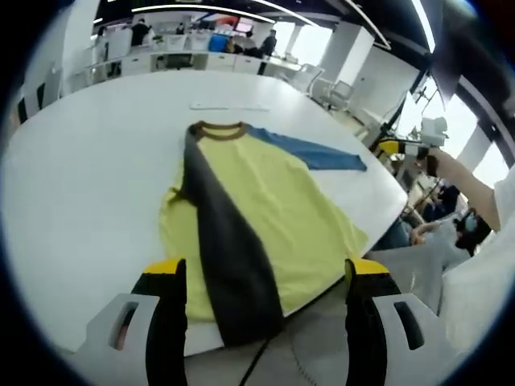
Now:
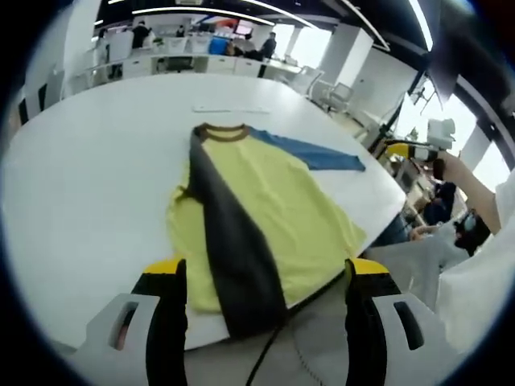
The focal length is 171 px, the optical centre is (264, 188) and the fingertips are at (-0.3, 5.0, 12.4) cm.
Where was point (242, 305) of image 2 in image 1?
[237, 312]
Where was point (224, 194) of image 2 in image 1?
[218, 195]
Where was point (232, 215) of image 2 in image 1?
[226, 218]
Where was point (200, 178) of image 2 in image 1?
[194, 178]
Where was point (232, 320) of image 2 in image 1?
[226, 329]
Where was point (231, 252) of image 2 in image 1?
[225, 257]
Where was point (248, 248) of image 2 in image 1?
[243, 254]
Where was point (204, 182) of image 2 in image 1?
[198, 181]
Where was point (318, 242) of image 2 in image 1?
[317, 246]
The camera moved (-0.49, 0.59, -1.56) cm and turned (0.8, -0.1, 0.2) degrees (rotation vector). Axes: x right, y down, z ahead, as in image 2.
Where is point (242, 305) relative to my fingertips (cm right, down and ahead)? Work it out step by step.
In image 1: (237, 312)
Lens distortion: too large to triangulate
Estimated depth ≈ 18.1 cm
Right of the camera ≈ -2.8 cm
Down from the camera ≈ 15.1 cm
Offset = (right, down, depth) - fingertips = (-2.8, 15.1, 18.1) - (-0.3, 5.0, 12.4) = (-2.5, 10.1, 5.7) cm
Between the fingers? no
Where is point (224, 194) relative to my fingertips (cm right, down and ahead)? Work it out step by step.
In image 1: (218, 195)
Lens distortion: small
With the camera's turn undone = (218, 195) rotated by (-0.8, 0.1, -0.2) degrees = (218, 198)
Parallax in x = 218 - 224 = -6 px, too small to triangulate
Estimated depth ≈ 28.4 cm
Right of the camera ≈ -6.8 cm
Down from the camera ≈ 1.0 cm
Offset = (right, down, depth) - fingertips = (-6.8, 1.0, 28.4) - (-0.3, 5.0, 12.4) = (-6.5, -4.0, 16.0) cm
Between the fingers? no
